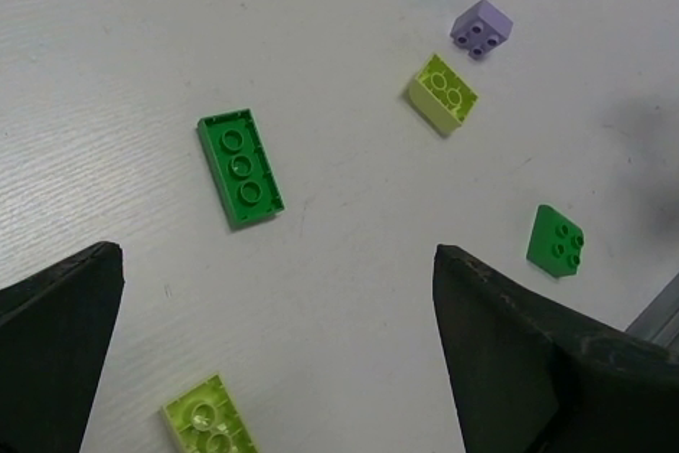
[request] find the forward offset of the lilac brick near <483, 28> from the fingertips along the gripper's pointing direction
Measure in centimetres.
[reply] Still 28.3 cm.
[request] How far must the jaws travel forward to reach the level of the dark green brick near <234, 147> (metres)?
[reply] 0.145 m or so.
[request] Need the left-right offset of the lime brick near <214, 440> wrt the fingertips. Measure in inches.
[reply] About 1.3 in to the left, I think.
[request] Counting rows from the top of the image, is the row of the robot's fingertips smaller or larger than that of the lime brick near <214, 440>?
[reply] The row number is smaller for the robot's fingertips.
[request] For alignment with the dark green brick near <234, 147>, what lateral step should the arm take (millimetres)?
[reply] My estimate is 31 mm to the left.
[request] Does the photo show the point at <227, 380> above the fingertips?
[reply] No.
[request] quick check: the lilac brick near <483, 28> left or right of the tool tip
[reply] Right, that's it.
